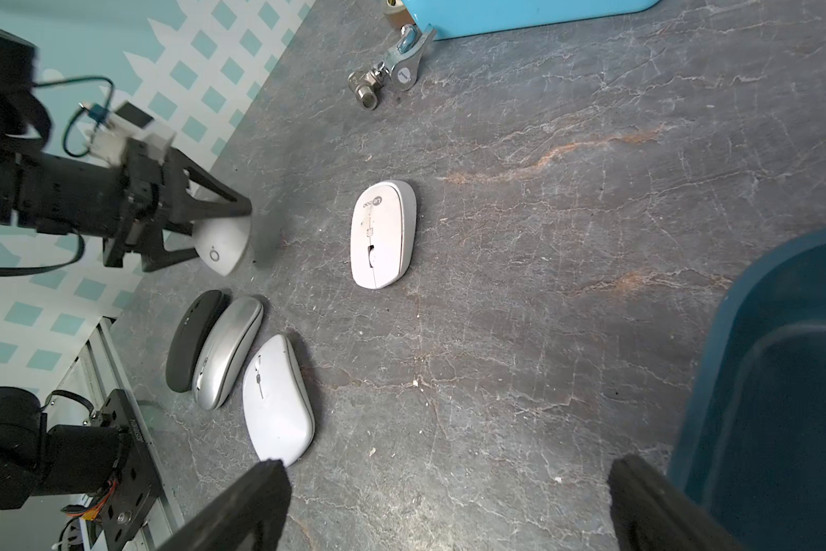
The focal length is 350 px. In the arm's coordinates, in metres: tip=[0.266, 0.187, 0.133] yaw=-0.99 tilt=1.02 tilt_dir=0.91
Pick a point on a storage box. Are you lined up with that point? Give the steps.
Storage box: pixel (464, 8)
Going straight down, the gripper lands at: (555, 485)
Gap right in the image ≈ -0.025 m
Gap up in the image ≈ 0.379 m
Image right, in the arm's axes = (cos(yaw), sin(yaw)) = (cos(-0.99), sin(-0.99)) = (0.549, -0.836)
Image up, in the arm's axes = (-sin(yaw), cos(yaw)) = (0.836, 0.549)
Move = gap right × image right + gap up × image up = -0.025 × (0.549, -0.836) + 0.379 × (0.836, 0.549) = (0.303, 0.229) m
New position = tip + move = (0.266, 0.187) + (0.303, 0.229) = (0.569, 0.416) m
Distance to move = √(0.303² + 0.229²) = 0.380 m
Lined up (within 0.02 m)? 0.380 ≥ 0.02, so no
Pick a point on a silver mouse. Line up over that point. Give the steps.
Silver mouse: pixel (233, 332)
Going straight down, the gripper lands at: (555, 485)
Gap right in the image ≈ -0.300 m
Gap up in the image ≈ 0.125 m
Image right, in the arm's axes = (cos(yaw), sin(yaw)) = (cos(-0.99), sin(-0.99)) = (0.549, -0.836)
Image up, in the arm's axes = (-sin(yaw), cos(yaw)) = (0.836, 0.549)
Move = gap right × image right + gap up × image up = -0.300 × (0.549, -0.836) + 0.125 × (0.836, 0.549) = (-0.060, 0.319) m
New position = tip + move = (0.266, 0.187) + (-0.060, 0.319) = (0.206, 0.506) m
Distance to move = √((-0.060)² + 0.319²) = 0.325 m
Lined up before the move (within 0.02 m)? 0.325 ≥ 0.02, so no
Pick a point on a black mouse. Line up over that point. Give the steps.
Black mouse: pixel (208, 304)
Going straight down, the gripper lands at: (555, 485)
Gap right in the image ≈ -0.363 m
Gap up in the image ≈ 0.168 m
Image right, in the arm's axes = (cos(yaw), sin(yaw)) = (cos(-0.99), sin(-0.99)) = (0.549, -0.836)
Image up, in the arm's axes = (-sin(yaw), cos(yaw)) = (0.836, 0.549)
Move = gap right × image right + gap up × image up = -0.363 × (0.549, -0.836) + 0.168 × (0.836, 0.549) = (-0.059, 0.396) m
New position = tip + move = (0.266, 0.187) + (-0.059, 0.396) = (0.207, 0.583) m
Distance to move = √((-0.059)² + 0.396²) = 0.400 m
Lined up before the move (within 0.02 m)? 0.400 ≥ 0.02, so no
